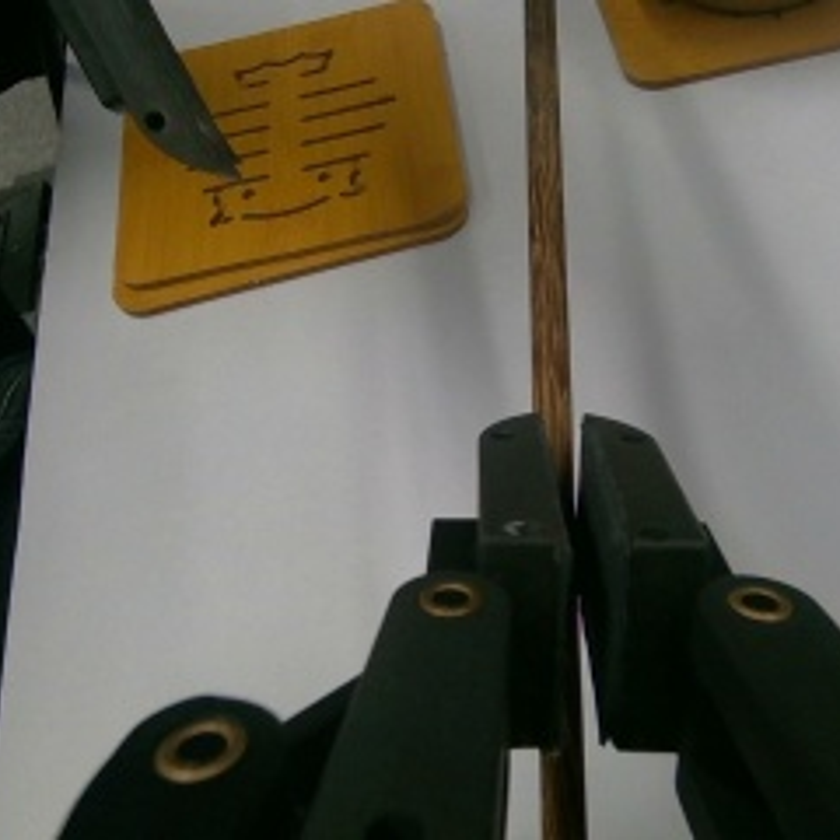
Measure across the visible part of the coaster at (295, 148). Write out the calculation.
Physical span ≈ 14.3 cm
Edge pixels: (120, 194), (453, 111)
Span in pixels = √((453 − 120)² + (194 − 111)²) = 343 px
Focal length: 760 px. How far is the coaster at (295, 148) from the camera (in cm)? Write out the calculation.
Depth = focal length × physical span / span in pixels = 760 × 14.3 / 343 = 31.7 cm
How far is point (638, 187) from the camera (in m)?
0.286
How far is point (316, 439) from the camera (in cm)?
25.4
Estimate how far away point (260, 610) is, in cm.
22.8
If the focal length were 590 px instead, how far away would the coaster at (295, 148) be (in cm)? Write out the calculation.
Depth = focal length × physical span / span in pixels = 590 × 14.3 / 343 = 24.6 cm
